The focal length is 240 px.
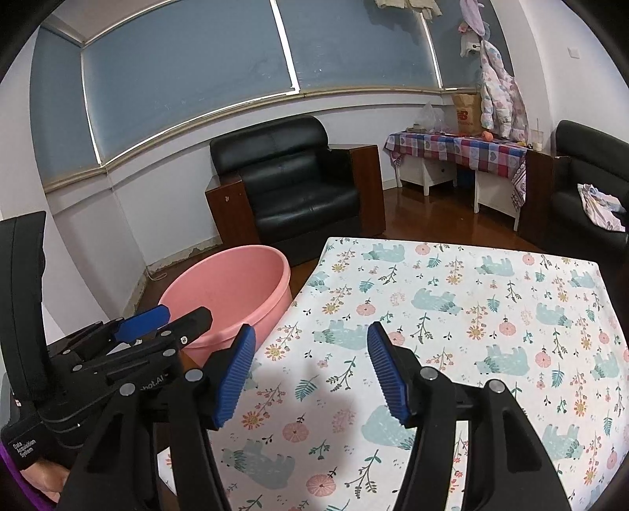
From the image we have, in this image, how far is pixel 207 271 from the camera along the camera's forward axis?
42.5 cm

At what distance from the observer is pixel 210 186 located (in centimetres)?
109.8

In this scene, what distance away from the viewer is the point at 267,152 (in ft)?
4.710

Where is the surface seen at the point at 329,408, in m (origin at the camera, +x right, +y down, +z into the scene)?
(0.015, 0.130, 0.195)

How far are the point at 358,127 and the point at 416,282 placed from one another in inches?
74.09

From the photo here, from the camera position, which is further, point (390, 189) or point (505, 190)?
point (390, 189)

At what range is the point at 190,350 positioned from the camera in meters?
0.261

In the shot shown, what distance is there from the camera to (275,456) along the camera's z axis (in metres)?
0.159

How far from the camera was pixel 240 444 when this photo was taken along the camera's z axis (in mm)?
171

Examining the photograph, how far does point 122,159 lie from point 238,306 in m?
1.643

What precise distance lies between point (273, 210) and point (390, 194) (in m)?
1.277

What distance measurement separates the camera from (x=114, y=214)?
1.284 metres

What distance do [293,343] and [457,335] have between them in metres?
0.187

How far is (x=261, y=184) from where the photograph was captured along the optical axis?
56.16 inches

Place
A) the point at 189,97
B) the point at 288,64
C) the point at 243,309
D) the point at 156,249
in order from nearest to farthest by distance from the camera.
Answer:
1. the point at 243,309
2. the point at 189,97
3. the point at 288,64
4. the point at 156,249

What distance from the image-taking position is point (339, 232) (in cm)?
129.0

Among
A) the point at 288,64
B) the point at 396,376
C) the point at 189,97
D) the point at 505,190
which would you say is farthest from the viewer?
the point at 288,64

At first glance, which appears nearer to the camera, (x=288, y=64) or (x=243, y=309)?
(x=243, y=309)

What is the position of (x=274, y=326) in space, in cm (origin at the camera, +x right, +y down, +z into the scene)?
(-4.9, 7.4, 29.8)

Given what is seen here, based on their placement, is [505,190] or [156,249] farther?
[156,249]

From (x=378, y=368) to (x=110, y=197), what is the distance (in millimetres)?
1971

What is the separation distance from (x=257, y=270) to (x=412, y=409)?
392 millimetres

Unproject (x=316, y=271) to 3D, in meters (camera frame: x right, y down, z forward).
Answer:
(0.005, 0.006, 0.365)
